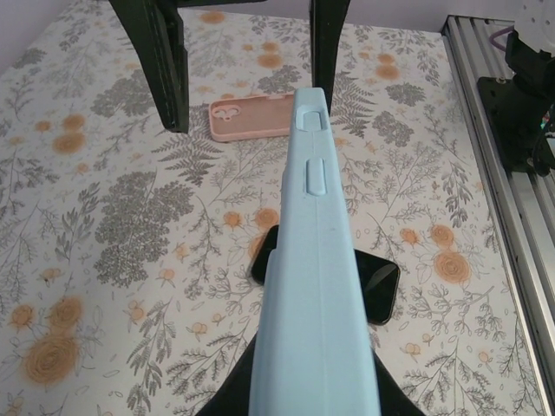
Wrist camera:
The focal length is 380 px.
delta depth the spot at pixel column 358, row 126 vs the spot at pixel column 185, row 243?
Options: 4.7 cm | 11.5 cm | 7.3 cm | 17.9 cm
11.5 cm
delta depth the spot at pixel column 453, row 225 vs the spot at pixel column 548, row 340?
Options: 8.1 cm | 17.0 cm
8.1 cm
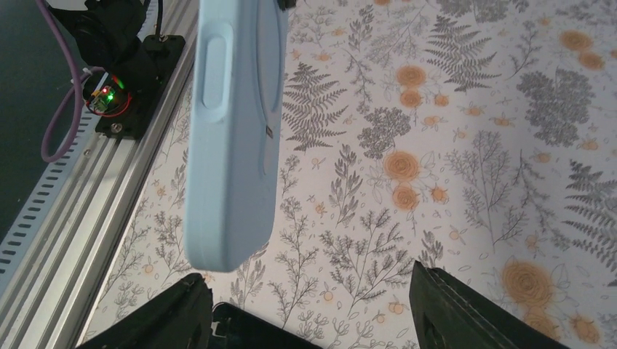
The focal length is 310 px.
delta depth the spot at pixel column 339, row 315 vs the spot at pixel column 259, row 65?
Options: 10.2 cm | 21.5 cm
21.5 cm
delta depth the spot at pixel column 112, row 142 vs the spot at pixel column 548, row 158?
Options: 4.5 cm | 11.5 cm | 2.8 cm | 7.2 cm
7.2 cm
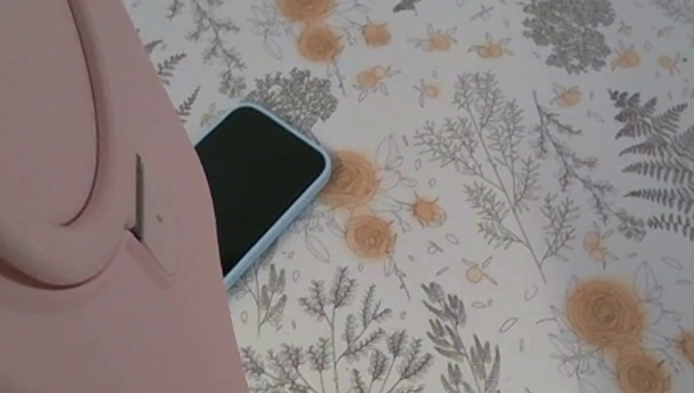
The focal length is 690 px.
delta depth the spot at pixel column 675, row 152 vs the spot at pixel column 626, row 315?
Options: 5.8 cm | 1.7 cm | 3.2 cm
5.8 cm
